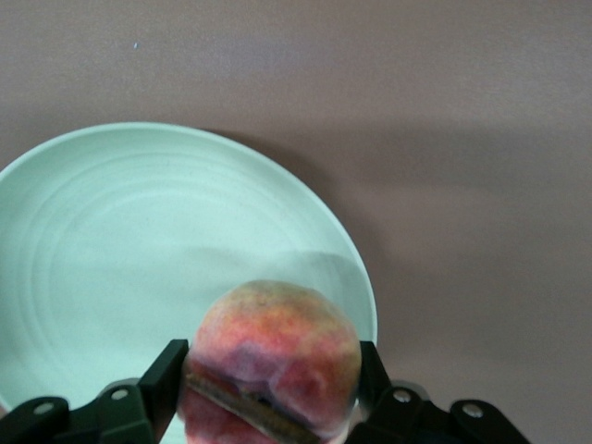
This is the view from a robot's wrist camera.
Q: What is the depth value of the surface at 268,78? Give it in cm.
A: It's 17.8 centimeters away.
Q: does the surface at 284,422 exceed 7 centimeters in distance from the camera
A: yes
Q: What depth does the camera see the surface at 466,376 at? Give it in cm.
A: It's 22.9 centimeters away.
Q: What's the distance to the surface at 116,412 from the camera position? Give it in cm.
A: 10.3 centimeters or so.
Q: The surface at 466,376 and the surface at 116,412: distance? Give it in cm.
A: Looks like 21.0 centimeters.
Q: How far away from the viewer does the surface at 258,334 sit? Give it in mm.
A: About 130 millimeters from the camera.
